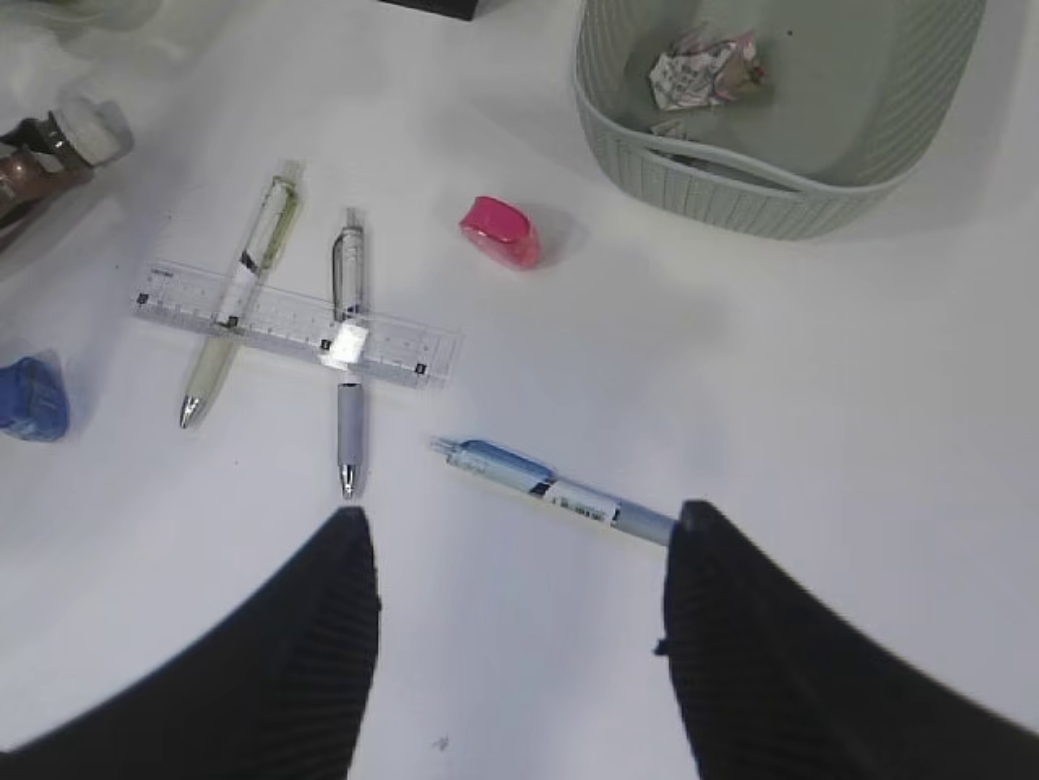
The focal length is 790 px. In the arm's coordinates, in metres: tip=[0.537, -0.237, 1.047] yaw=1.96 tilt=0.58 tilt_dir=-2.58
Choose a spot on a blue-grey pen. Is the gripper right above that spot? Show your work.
Blue-grey pen: pixel (474, 455)
Spot straight below the gripper: (567, 488)
Gap right in the picture: about -0.044 m
Gap up in the picture: about 0.016 m
Picture right, in the arm's axes = (cos(yaw), sin(yaw)) = (cos(1.96), sin(1.96)) = (-0.379, 0.925)
Picture up, in the arm's axes = (-sin(yaw), cos(yaw)) = (-0.925, -0.379)
Move = gap right * picture right + gap up * picture up = -0.044 * (-0.379, 0.925) + 0.016 * (-0.925, -0.379) = (0.002, -0.047) m
New position = tip + move = (0.537, -0.237) + (0.002, -0.047) = (0.539, -0.284) m
Length of the move = sqrt(0.002^2 + (-0.047)^2) = 0.047 m
Lined up (within 0.02 m)? 0.047 >= 0.02, so no
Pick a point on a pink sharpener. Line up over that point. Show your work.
Pink sharpener: pixel (495, 226)
Spot straight below the gripper: (567, 488)
Gap right in the picture: about -0.031 m
Gap up in the picture: about 0.123 m
Picture right, in the arm's axes = (cos(yaw), sin(yaw)) = (cos(1.96), sin(1.96)) = (-0.379, 0.925)
Picture up, in the arm's axes = (-sin(yaw), cos(yaw)) = (-0.925, -0.379)
Move = gap right * picture right + gap up * picture up = -0.031 * (-0.379, 0.925) + 0.123 * (-0.925, -0.379) = (-0.102, -0.075) m
New position = tip + move = (0.537, -0.237) + (-0.102, -0.075) = (0.435, -0.312) m
Length of the move = sqrt((-0.102)^2 + (-0.075)^2) = 0.127 m
Lined up before moving (within 0.02 m)? 0.127 >= 0.02, so no
